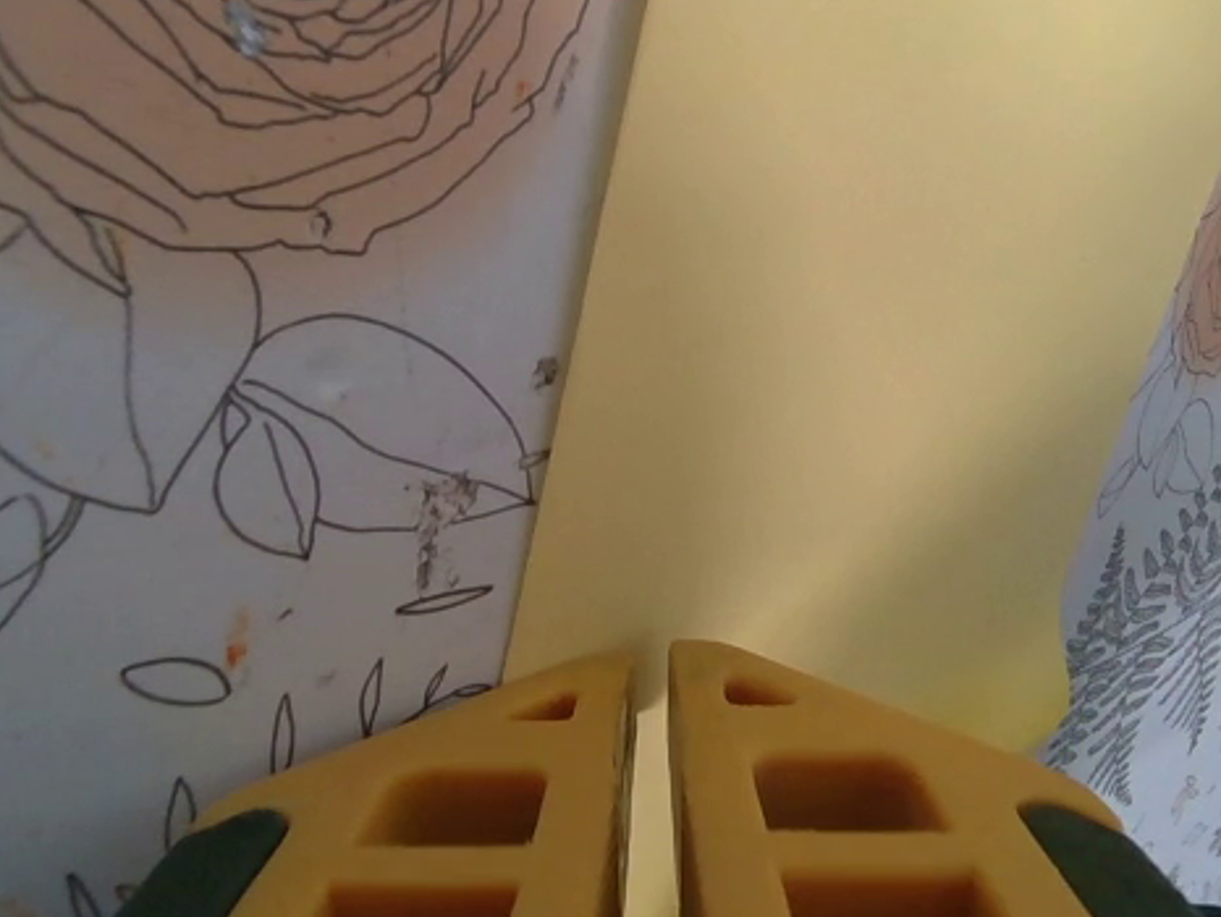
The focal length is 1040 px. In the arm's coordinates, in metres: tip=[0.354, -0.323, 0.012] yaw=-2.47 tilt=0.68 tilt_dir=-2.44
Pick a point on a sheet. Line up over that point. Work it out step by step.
Sheet: at (902, 260)
Going straight down, the gripper lands at: (635, 684)
Error right in the picture ≈ 0.031 m
Error up in the picture ≈ 0.034 m
Picture right, in the arm's axes = (cos(yaw), sin(yaw)) = (cos(-2.47), sin(-2.47)) = (-0.783, -0.622)
Picture up, in the arm's axes = (-sin(yaw), cos(yaw)) = (0.622, -0.783)
Move = error right × picture right + error up × picture up = 0.031 × (-0.783, -0.622) + 0.034 × (0.622, -0.783) = (-0.003, -0.046) m
Goal = tip + move = (0.354, -0.323) + (-0.003, -0.046) = (0.351, -0.369) m
Length of the move = √((-0.003)² + (-0.046)²) = 0.046 m
Lined up to begin with (within 0.02 m)? 0.046 ≥ 0.02, so no
